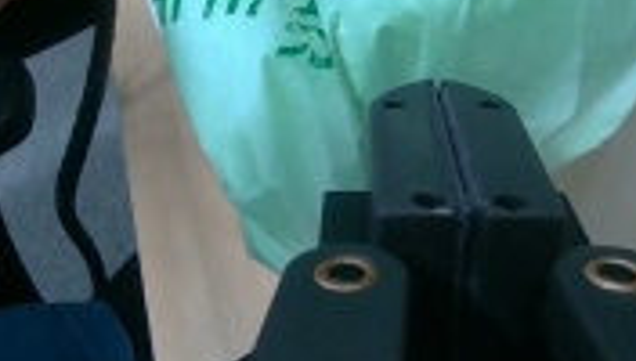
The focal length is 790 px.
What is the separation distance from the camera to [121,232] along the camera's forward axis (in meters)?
1.355

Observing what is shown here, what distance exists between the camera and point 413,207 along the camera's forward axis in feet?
0.264

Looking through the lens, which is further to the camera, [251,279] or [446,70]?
[251,279]

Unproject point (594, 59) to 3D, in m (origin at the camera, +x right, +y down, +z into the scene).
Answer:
(0.044, -0.019, 0.122)

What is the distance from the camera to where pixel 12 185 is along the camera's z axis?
1.583 m

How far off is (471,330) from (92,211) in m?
1.412

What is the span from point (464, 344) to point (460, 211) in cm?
1.5

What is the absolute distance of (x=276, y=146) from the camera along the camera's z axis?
4.95 inches

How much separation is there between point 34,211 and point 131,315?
1164mm

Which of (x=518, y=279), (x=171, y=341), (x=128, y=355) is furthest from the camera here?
(x=128, y=355)

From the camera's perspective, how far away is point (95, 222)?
1.401m

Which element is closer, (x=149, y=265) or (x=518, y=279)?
(x=518, y=279)

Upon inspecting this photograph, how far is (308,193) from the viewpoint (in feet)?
0.416

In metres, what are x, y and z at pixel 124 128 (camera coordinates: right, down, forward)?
(-0.098, -0.027, 0.406)

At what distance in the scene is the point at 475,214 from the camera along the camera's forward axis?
79 millimetres

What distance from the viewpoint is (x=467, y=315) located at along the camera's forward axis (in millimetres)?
81

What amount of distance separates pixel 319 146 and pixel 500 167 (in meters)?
0.045

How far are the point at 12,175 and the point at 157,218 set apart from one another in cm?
137.3

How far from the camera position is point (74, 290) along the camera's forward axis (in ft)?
4.296

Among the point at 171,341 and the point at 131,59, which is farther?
the point at 131,59

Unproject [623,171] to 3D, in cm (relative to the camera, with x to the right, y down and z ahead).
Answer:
(6.3, -0.2, 15.9)

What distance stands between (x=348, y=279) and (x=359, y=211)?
0.019 meters

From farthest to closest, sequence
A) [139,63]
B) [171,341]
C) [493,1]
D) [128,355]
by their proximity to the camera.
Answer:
[139,63], [128,355], [171,341], [493,1]
